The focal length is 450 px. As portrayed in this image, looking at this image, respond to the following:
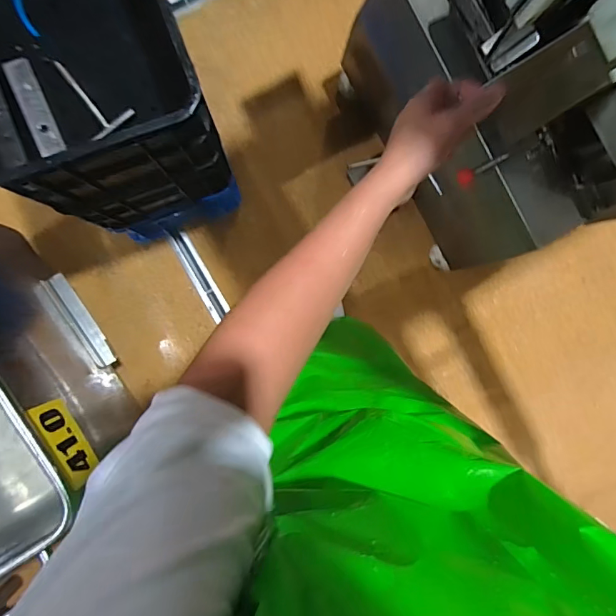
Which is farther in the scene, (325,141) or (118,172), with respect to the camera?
(325,141)

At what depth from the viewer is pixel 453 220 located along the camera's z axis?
1.224 meters

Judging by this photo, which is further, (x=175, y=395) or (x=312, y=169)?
(x=312, y=169)

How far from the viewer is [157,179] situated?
3.278 feet

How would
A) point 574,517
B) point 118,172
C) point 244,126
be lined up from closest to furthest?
point 574,517, point 118,172, point 244,126

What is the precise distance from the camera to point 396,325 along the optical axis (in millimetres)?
1430

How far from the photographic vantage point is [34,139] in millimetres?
839

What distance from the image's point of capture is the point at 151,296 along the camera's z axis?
137.5cm

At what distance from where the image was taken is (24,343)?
1109 millimetres

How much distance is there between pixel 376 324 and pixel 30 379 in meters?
0.950

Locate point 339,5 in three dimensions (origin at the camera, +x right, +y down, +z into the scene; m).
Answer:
(0.092, -0.899, 1.348)

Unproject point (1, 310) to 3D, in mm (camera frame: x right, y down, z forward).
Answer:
(-725, 6, 1071)

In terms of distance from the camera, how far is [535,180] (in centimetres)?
96.6

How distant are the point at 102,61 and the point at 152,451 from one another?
89.6 centimetres

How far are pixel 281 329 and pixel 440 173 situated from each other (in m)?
1.008

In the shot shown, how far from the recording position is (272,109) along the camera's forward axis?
1.330 metres

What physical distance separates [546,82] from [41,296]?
1.135 m

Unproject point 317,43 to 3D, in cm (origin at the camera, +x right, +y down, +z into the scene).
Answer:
(2.9, -78.8, 135.1)

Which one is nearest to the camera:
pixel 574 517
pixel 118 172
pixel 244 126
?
pixel 574 517

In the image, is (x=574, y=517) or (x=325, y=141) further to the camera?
(x=325, y=141)

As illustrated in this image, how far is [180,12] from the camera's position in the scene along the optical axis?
1.327 metres

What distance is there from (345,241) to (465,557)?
0.747 feet

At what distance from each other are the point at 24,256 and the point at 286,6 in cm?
102.8
